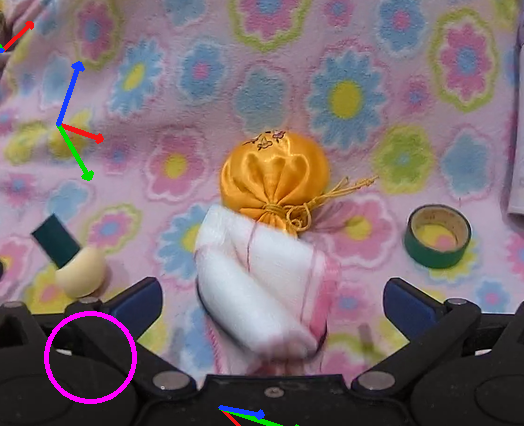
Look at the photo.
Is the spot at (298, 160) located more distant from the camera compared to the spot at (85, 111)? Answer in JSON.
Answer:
{"estimate": false}
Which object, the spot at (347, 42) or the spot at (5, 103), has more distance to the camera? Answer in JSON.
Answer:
{"estimate": "spot at (5, 103)"}
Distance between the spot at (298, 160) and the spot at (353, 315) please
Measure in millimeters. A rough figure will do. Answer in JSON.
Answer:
{"estimate_mm": 106}
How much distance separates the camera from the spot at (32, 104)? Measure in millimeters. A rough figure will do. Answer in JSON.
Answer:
{"estimate_mm": 321}
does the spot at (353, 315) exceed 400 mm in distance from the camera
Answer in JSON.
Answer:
{"estimate": false}
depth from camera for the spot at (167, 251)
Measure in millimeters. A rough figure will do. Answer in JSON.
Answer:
{"estimate_mm": 245}
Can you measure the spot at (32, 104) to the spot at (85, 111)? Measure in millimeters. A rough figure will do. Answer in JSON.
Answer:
{"estimate_mm": 93}
